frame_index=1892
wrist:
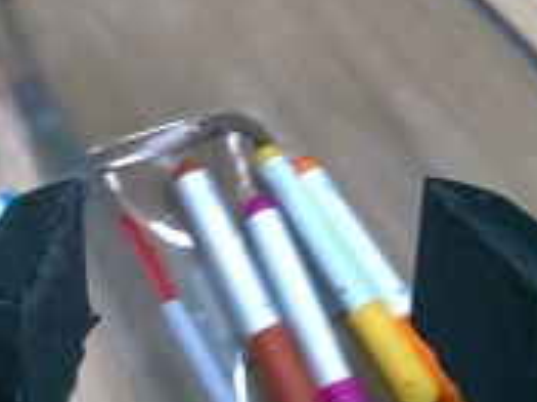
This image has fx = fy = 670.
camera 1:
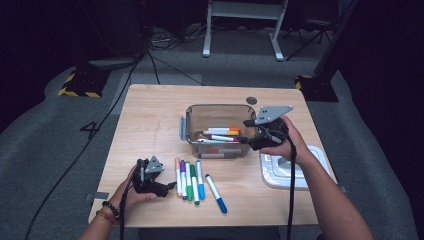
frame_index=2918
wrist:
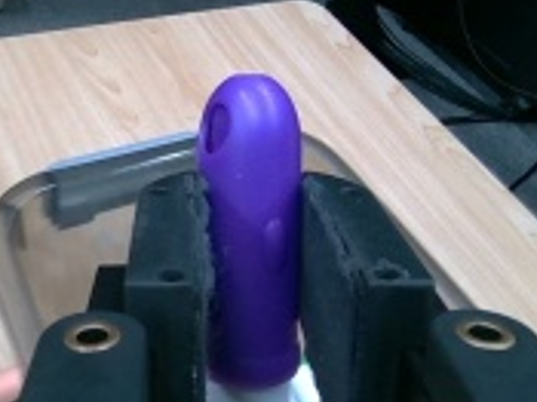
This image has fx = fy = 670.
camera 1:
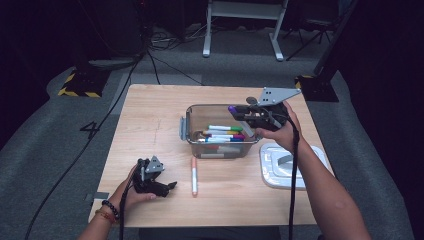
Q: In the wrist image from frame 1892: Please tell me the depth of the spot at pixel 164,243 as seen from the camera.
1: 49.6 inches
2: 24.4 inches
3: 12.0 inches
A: 3
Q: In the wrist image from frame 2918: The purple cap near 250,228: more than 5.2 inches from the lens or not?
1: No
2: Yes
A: 1
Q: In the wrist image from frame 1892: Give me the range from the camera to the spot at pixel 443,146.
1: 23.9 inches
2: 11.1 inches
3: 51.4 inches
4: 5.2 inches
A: 2
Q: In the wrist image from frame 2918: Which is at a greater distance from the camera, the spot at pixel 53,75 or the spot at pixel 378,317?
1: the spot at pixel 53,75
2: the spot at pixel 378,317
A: 1
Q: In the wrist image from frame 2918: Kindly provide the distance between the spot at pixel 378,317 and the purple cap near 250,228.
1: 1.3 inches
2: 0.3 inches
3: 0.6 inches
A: 1
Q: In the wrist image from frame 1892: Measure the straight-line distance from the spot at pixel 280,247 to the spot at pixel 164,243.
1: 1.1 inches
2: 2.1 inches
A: 2
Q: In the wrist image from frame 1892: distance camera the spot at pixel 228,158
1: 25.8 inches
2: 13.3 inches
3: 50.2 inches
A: 2
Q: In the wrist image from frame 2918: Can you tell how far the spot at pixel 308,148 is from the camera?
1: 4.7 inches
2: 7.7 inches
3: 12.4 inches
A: 3
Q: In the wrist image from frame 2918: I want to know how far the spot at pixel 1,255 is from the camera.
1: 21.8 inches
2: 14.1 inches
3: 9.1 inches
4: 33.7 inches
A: 3
